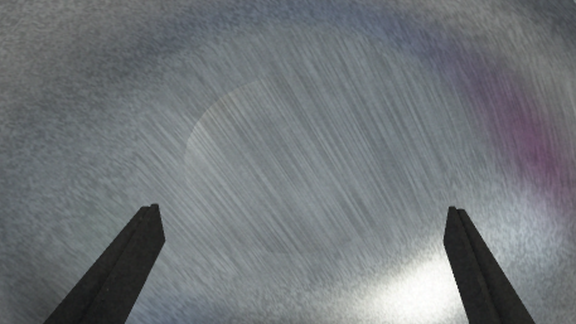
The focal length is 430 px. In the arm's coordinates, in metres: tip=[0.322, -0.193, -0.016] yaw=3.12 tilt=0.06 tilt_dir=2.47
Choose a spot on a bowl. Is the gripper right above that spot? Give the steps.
Bowl: pixel (301, 153)
Spot straight below the gripper: (305, 151)
Offset right in the picture ≈ -0.002 m
Offset up in the picture ≈ -0.001 m
Picture right, in the arm's axes = (cos(yaw), sin(yaw)) = (cos(3.12), sin(3.12)) = (-1.000, 0.022)
Picture up, in the arm's axes = (-sin(yaw), cos(yaw)) = (-0.022, -1.000)
Move = offset right · picture right + offset up · picture up = -0.002 · (-1.000, 0.022) + (-0.001) · (-0.022, -1.000) = (0.002, 0.001) m
Target = tip + move = (0.322, -0.193) + (0.002, 0.001) = (0.324, -0.192) m
Length of the move = √(0.002² + 0.001²) = 0.002 m
Lined up (within 0.02 m)? 0.002 < 0.02, so yes
